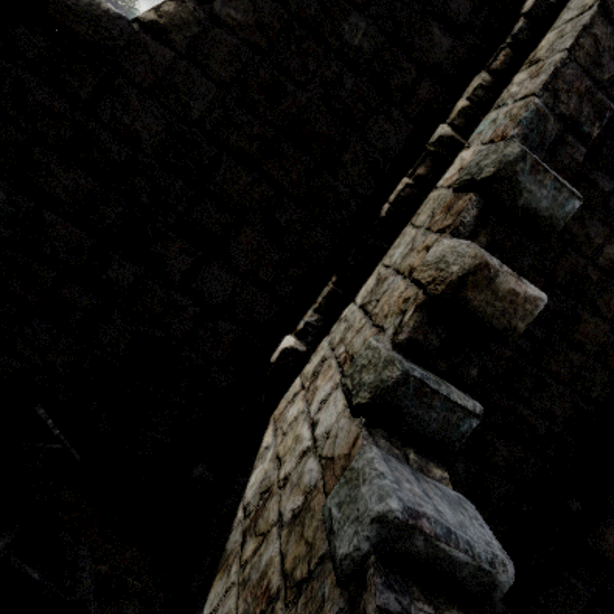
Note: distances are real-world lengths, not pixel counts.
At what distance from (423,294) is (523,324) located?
2.49ft

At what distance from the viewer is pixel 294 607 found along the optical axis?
8.66 feet

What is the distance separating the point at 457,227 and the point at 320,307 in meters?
1.83

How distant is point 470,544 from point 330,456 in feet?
3.82

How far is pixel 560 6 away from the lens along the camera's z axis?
4.76m

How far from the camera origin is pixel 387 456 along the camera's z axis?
9.31 feet

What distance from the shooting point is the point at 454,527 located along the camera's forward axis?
95.7 inches

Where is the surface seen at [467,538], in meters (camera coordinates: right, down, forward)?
(0.80, 1.15, 2.40)

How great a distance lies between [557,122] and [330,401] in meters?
3.08

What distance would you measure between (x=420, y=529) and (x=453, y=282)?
1683 millimetres

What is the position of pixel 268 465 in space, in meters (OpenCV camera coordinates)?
(-0.32, 1.37, 4.39)

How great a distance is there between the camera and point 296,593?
2708 millimetres

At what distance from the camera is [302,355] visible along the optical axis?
521cm

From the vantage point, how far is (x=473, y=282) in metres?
3.37

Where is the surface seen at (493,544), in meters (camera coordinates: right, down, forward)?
(0.99, 1.26, 2.54)

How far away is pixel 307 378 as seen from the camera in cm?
489

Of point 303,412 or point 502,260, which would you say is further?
point 303,412

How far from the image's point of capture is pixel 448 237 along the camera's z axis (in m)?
3.81

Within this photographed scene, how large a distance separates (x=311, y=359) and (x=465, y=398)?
2046 millimetres
